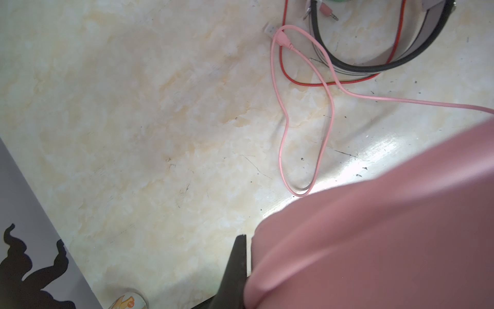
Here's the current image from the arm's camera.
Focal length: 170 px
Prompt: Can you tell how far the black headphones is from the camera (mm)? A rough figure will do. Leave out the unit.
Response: 211

